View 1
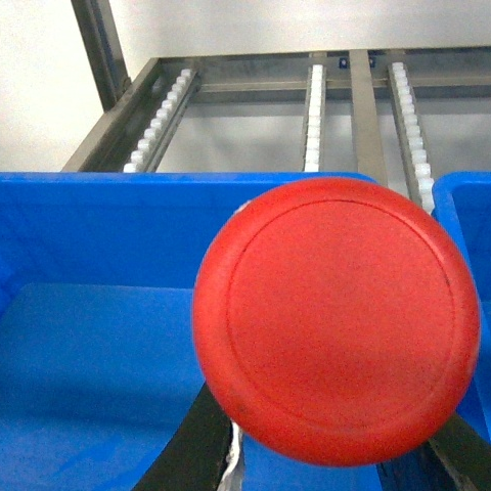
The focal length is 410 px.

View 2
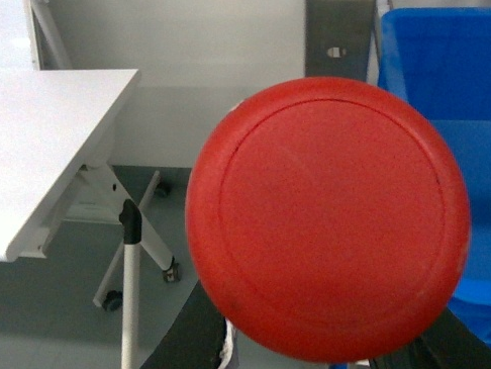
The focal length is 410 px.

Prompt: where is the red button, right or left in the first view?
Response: right

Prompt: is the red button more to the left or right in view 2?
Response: right

